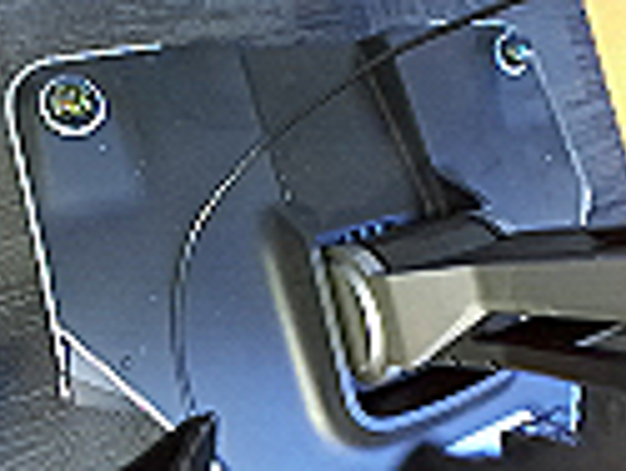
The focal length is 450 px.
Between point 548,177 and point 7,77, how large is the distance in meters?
0.743

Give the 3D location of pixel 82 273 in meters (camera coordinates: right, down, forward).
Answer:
(-0.195, 0.032, 0.362)

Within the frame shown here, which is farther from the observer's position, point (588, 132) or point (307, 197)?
point (588, 132)

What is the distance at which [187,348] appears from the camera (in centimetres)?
38.1

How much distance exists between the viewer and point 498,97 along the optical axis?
59.9 centimetres

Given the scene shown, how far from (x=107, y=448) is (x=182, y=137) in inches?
18.32

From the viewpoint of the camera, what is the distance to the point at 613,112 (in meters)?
1.172

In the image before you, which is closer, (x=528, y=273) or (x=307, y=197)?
(x=528, y=273)

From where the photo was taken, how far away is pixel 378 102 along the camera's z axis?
568 mm

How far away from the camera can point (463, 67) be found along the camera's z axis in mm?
588

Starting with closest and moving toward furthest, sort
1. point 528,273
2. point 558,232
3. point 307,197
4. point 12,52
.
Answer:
point 528,273 → point 558,232 → point 307,197 → point 12,52

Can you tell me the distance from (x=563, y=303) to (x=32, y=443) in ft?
2.113

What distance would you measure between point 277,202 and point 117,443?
1.450 feet

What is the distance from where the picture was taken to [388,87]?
560mm

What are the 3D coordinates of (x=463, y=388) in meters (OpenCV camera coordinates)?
(0.148, 0.152, 0.456)

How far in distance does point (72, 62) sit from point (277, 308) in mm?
295

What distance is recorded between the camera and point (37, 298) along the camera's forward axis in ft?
1.919

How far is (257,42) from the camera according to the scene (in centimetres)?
77.2

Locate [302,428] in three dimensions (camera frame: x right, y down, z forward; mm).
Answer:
(-9, 175, 402)

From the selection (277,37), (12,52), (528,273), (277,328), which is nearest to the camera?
(528,273)

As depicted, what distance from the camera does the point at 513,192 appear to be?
0.572 metres

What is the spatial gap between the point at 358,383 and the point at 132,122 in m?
0.328
